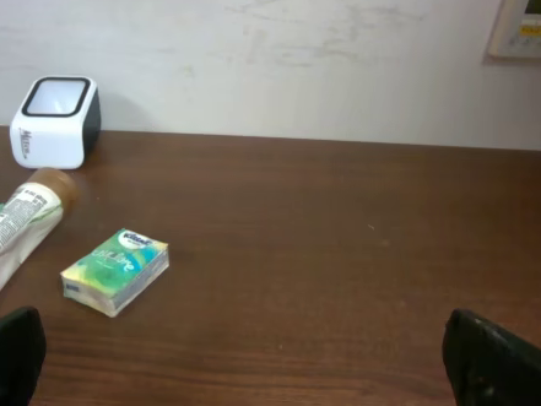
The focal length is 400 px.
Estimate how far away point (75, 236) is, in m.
0.396
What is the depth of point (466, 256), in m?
0.389
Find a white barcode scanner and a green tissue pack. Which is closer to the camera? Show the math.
White barcode scanner: pixel (55, 124), depth ≈ 48.9 cm
Green tissue pack: pixel (115, 271), depth ≈ 31.3 cm
Depths: 31.3 < 48.9
Closer: green tissue pack
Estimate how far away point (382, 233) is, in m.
0.416
